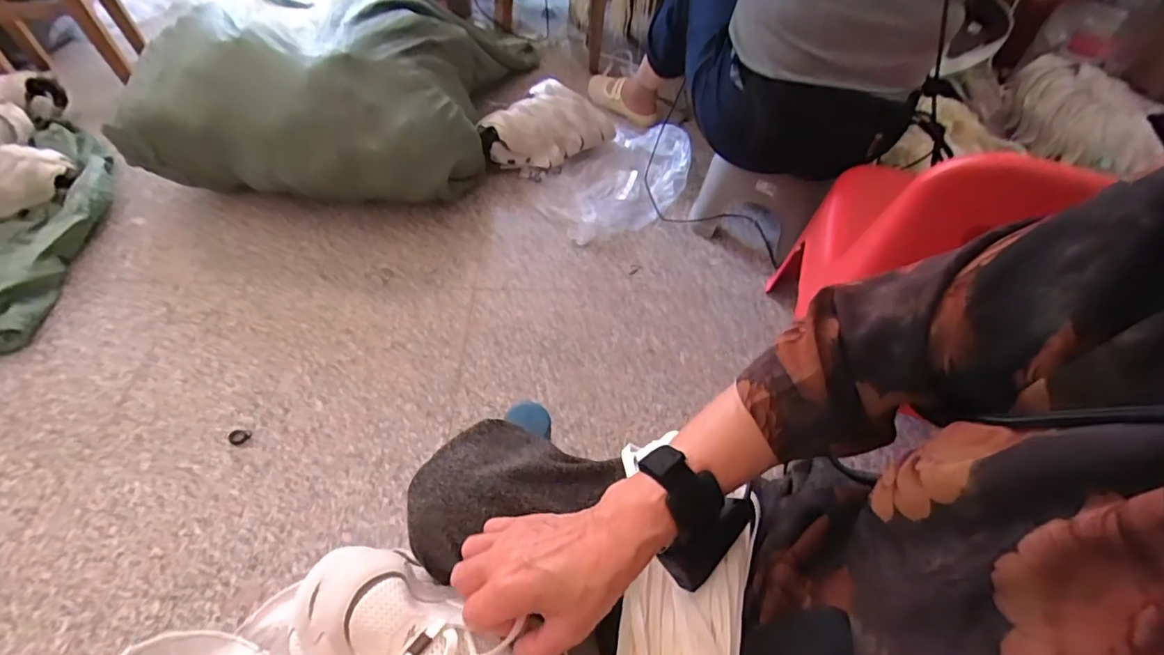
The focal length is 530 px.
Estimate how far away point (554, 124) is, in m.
1.260
